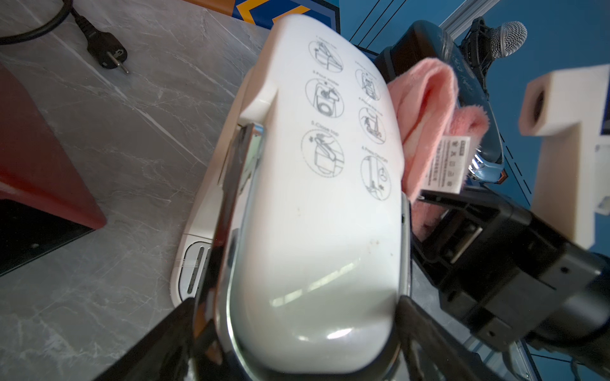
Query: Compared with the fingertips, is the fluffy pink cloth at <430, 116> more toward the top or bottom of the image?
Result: top
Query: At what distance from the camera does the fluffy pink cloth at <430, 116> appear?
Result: ~13.8 cm
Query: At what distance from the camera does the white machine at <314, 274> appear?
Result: ~7.4 cm
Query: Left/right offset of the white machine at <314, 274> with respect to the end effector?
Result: 0.6 cm to the right
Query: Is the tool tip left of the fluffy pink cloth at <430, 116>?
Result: yes
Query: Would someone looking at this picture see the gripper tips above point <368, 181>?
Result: no
